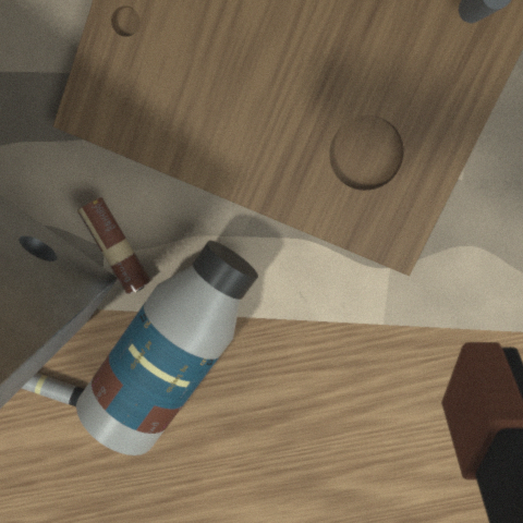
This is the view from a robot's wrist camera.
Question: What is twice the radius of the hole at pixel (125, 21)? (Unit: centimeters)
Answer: Roughly 1.4 centimetres.

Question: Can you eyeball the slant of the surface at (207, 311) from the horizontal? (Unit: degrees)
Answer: Roughly 27 degrees.

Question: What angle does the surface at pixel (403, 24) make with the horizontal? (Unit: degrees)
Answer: Roughly 0 degrees.

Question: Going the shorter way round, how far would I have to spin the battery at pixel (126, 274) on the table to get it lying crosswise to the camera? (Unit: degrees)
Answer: Roughly 62 degrees.

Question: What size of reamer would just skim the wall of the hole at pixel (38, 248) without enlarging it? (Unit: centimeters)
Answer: Roughly 2.0 centimetres.

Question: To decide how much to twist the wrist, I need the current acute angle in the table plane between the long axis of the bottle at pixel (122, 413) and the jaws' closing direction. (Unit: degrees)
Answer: Roughly 54 degrees.

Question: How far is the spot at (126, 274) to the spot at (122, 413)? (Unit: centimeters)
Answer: Roughly 6.9 centimetres.

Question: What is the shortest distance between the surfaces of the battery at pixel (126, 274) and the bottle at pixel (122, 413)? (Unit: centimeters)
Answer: Roughly 0.7 centimetres.

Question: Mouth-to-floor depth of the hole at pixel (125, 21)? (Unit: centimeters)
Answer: Roughly 0.5 centimetres.

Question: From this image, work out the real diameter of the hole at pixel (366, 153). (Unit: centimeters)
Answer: Roughly 3.6 centimetres.

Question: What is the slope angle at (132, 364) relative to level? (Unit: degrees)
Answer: Roughly 28 degrees.

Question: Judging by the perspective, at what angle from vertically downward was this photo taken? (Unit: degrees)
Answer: Roughly 13 degrees.

